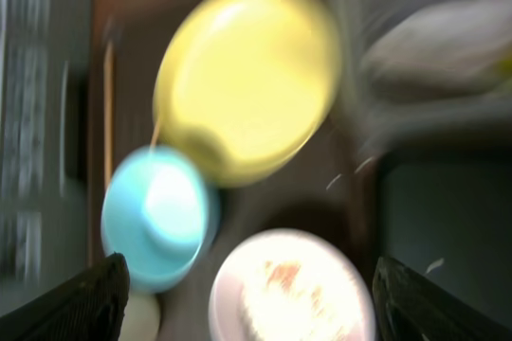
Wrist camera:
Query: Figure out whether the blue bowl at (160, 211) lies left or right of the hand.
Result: left
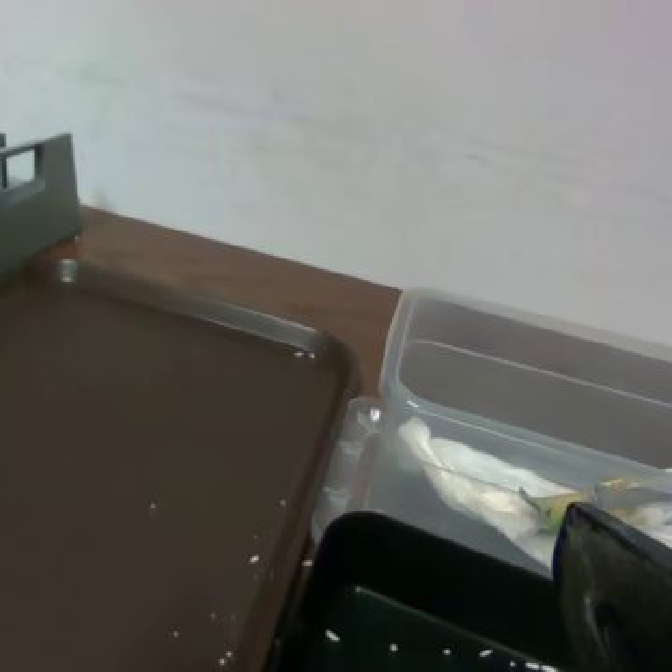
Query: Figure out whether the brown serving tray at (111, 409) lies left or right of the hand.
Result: left
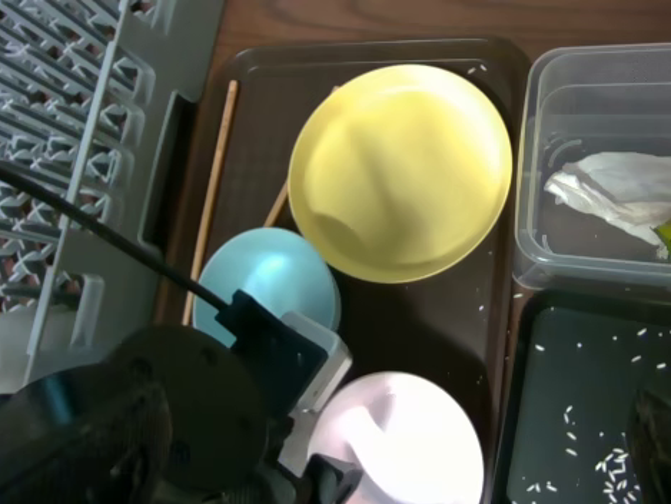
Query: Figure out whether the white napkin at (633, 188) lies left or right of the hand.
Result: right
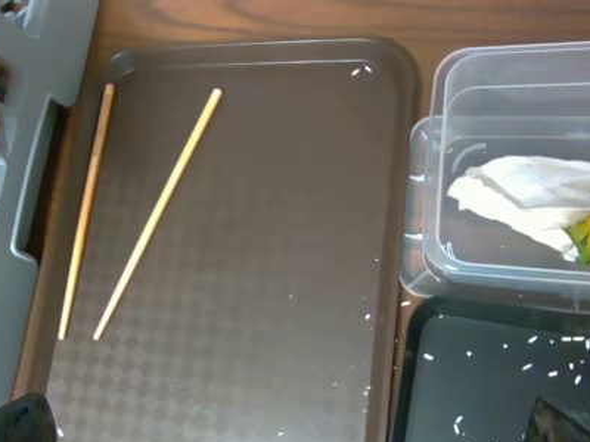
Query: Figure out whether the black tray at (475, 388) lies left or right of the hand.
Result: right
